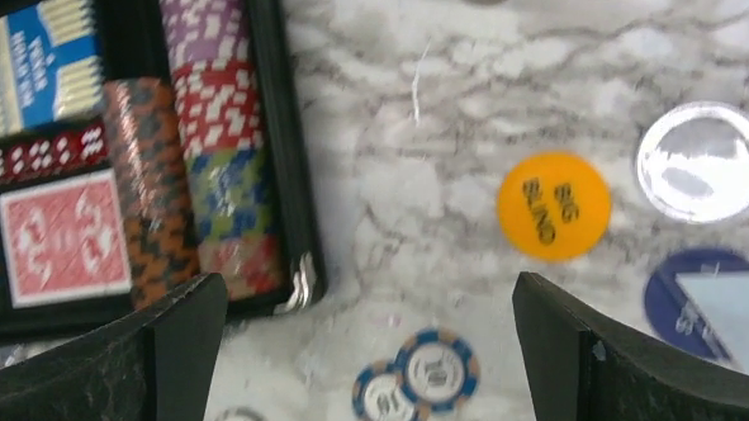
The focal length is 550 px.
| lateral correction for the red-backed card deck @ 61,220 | Left. |
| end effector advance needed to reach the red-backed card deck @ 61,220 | 4.4 inches. |
